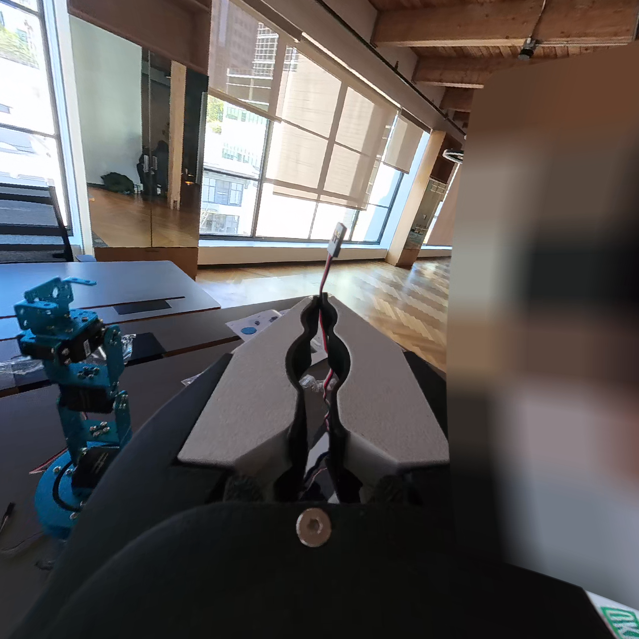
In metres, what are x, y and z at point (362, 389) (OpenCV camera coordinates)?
(0.012, 0.020, 0.082)

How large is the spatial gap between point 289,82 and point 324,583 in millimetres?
4792

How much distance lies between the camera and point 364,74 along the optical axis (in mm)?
4021

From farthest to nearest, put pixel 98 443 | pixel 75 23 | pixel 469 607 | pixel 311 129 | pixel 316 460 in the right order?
pixel 311 129
pixel 75 23
pixel 316 460
pixel 98 443
pixel 469 607

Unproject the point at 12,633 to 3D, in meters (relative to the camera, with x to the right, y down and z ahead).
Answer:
(-0.302, 0.309, 0.286)

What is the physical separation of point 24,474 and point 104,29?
2.97 meters

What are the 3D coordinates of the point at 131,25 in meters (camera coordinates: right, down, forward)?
(-1.444, -2.260, 2.307)

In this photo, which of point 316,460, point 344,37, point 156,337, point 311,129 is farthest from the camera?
point 311,129

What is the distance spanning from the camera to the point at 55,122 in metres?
2.57

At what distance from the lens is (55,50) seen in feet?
7.40

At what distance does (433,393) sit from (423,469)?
0.02m

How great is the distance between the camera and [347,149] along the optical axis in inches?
193.30

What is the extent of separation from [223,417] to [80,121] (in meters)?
3.11

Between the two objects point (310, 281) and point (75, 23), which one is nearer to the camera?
point (75, 23)

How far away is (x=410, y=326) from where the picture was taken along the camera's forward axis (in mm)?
3996

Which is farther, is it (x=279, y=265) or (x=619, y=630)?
(x=279, y=265)

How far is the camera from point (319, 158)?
15.309ft

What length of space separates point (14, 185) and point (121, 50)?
1.26 meters

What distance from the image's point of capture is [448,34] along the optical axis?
3346mm

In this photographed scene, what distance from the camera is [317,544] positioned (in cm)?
4.9

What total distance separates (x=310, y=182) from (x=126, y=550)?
205.26 inches

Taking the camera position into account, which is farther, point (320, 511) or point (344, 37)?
point (344, 37)

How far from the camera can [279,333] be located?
0.10 meters
